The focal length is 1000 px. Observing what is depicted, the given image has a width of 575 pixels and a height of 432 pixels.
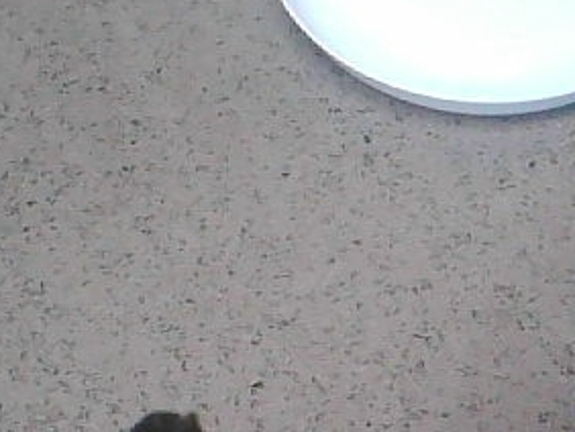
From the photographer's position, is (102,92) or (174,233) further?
(102,92)

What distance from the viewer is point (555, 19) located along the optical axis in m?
0.381

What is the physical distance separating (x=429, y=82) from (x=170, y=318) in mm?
129

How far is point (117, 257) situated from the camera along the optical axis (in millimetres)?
362

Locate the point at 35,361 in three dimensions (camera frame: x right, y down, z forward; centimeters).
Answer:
(-8.4, 4.9, 34.5)

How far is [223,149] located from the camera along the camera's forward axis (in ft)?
1.244

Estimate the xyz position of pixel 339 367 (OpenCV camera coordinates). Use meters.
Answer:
(0.017, 0.050, 0.326)

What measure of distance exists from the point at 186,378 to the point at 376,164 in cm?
10.3

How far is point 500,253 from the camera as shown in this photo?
1.109ft

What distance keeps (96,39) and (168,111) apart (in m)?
0.050

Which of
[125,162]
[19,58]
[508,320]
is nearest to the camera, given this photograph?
[508,320]

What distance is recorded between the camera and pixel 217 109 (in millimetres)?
389

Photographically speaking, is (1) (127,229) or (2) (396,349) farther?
(1) (127,229)

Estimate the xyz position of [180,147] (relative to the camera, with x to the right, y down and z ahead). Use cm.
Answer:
(-4.0, -2.5, 38.2)

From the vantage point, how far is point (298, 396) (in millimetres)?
324

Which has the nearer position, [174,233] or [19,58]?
[174,233]

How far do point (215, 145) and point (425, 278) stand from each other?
0.319 ft

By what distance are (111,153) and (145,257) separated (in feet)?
0.160

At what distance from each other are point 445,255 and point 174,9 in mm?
160

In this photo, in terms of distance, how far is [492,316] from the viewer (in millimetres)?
326

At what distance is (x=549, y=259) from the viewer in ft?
1.095

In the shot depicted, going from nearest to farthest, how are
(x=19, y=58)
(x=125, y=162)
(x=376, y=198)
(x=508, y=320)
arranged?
1. (x=508, y=320)
2. (x=376, y=198)
3. (x=125, y=162)
4. (x=19, y=58)

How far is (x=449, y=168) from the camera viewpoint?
0.359 m
